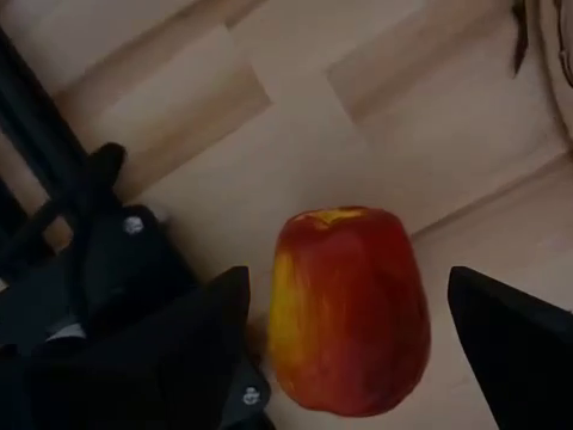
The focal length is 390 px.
lens-to-red apple at 346,307 distance: 12.6 cm
lens-to-point at 271,117 distance: 18.9 cm
lens-to-point at 444,65 distance: 17.1 cm
lens-to-point at 205,280 distance: 21.7 cm
lens-to-point at 54,151 distance: 19.8 cm
lens-to-point at 105,131 distance: 20.3 cm
the point at 521,145 depth: 17.2 cm
measured distance the point at 54,151 to the red apple at 346,307: 16.3 cm
